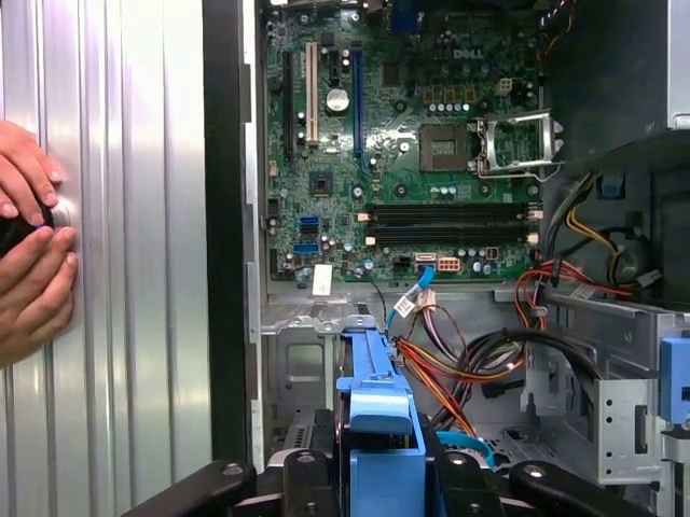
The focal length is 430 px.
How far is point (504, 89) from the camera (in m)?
0.372
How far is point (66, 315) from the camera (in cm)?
39.3
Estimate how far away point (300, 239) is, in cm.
38.4
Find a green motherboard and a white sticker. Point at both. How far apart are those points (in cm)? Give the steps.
Green motherboard: at (372, 105), depth ≈ 38.3 cm
White sticker: at (321, 269), depth ≈ 33.0 cm
Gap in the image plane ≈ 15.4 cm
Depth gap = 38.3 − 33.0 = 5.3 cm
Total distance = √(gap in the image plane² + depth gap²) = √(15.4² + 5.3²) = 16.3 cm
